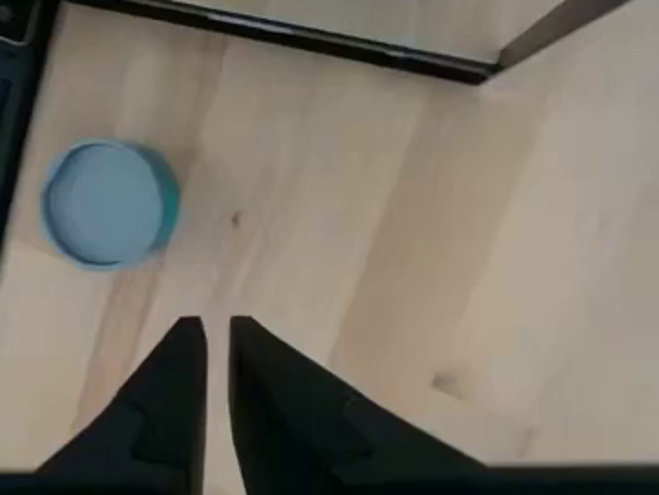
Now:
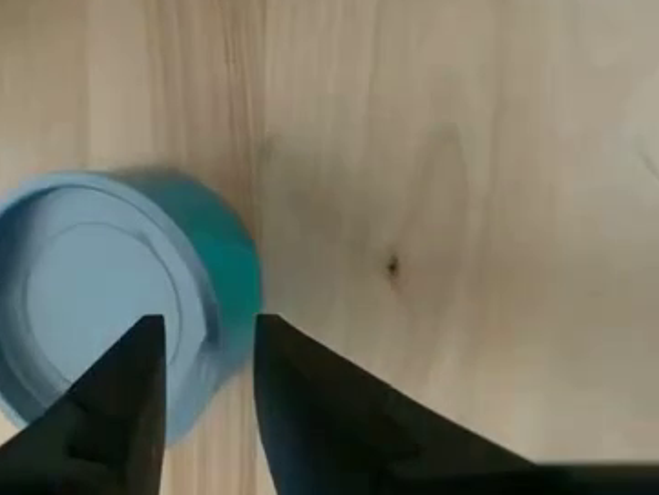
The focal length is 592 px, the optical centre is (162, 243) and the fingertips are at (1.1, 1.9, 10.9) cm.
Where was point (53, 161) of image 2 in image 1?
[93, 127]
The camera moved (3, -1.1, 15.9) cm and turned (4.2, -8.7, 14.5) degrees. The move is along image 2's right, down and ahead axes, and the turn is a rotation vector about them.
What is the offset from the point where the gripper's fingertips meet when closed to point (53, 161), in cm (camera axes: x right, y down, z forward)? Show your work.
In image 1: (93, 127)
Lens distortion: small
With the camera's turn undone = (93, 127) rotated by (-4.2, 8.7, -14.5) degrees = (162, 181)
Shift in x = 162 − 53 = 109 px
Pixels from centre = 162 − 162 = 0 px
Depth = (focal length × move right − pixels from centre × move ahead) ÷ shift = (592 × 3 − 0 × 15.9) ÷ 109 = (1776 − 0) ÷ 109 = 1776 ÷ 109 = 16.3 cm
Right of the camera = (x − centre x) × depth ÷ focal length = (53 − 162) × 16.3 ÷ 592 = -3.0 cm
Down from the camera = (y − centre y) × depth ÷ focal length = (161 − 243) × 16.3 ÷ 592 = -2.3 cm
From the fingertips = (right, down, depth) − fingertips = (-3.0, -2.3, 16.3) − (1.1, 1.9, 10.9) = (-4.1, -4.2, 5.4) cm
If I closed now, would that point be between the fingertips? no
